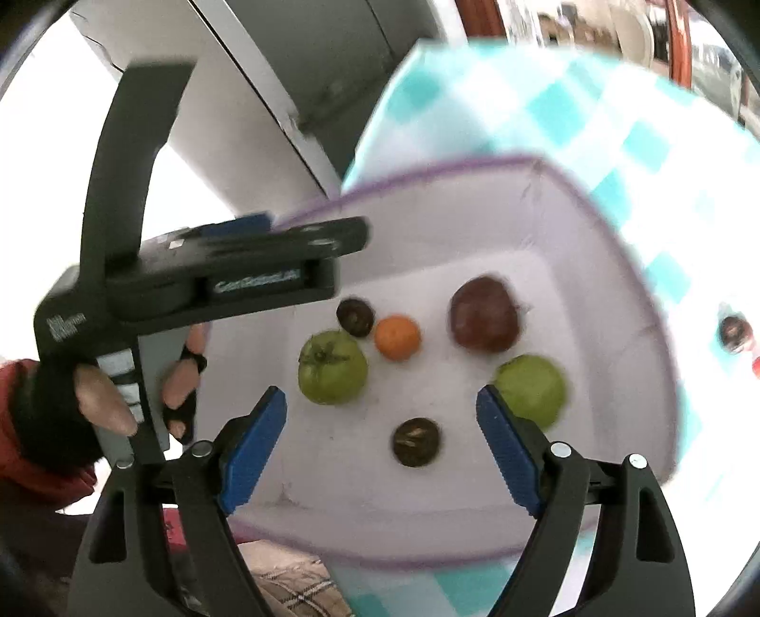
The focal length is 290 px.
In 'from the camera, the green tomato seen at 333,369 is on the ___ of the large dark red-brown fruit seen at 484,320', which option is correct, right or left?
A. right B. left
B
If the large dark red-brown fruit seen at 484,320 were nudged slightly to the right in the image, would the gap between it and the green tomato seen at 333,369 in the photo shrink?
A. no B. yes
A
